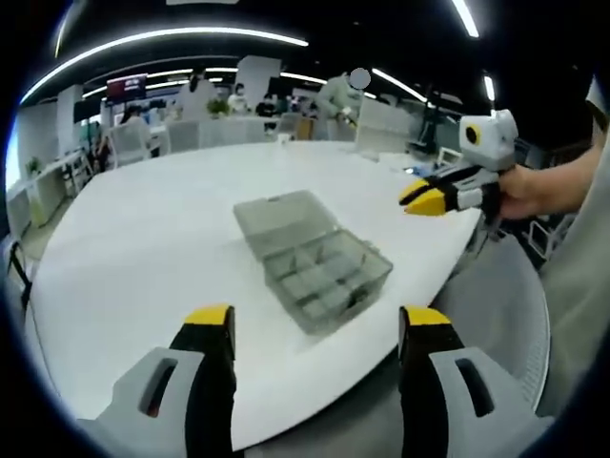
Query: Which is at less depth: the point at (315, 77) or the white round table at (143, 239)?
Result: the white round table at (143, 239)
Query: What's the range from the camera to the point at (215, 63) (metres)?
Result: 3.264 m or so.
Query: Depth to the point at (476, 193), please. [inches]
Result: It's 7.0 in away.
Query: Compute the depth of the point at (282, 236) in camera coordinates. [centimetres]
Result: The camera is 33.3 cm from the point at (282, 236).
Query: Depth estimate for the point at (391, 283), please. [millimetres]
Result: Depth: 323 mm.
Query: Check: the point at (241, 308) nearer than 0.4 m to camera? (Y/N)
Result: Y.
